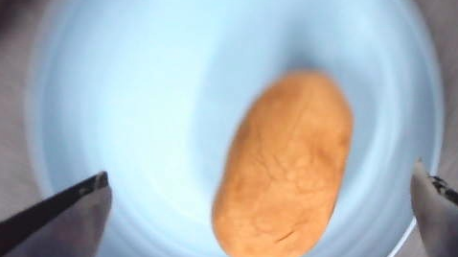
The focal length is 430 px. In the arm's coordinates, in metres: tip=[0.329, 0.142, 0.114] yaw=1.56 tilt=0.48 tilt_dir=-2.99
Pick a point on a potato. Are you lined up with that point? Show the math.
Potato: at (277, 197)
Going straight down, the gripper lands at: (271, 174)
Offset right in the picture ≈ 0.003 m
Offset up in the picture ≈ -0.009 m
Picture right, in the arm's axes = (cos(yaw), sin(yaw)) = (cos(1.56), sin(1.56)) = (0.011, 1.000)
Picture up, in the arm's axes = (-sin(yaw), cos(yaw)) = (-1.000, 0.011)
Move = offset right * picture right + offset up * picture up = 0.003 * (0.011, 1.000) + (-0.009) * (-1.000, 0.011) = (0.009, 0.003) m
Goal = tip + move = (0.329, 0.142) + (0.009, 0.003) = (0.338, 0.145) m
Distance to move = sqrt(0.009^2 + 0.003^2) = 0.009 m
Lined up (within 0.02 m)? 0.009 < 0.02, so yes
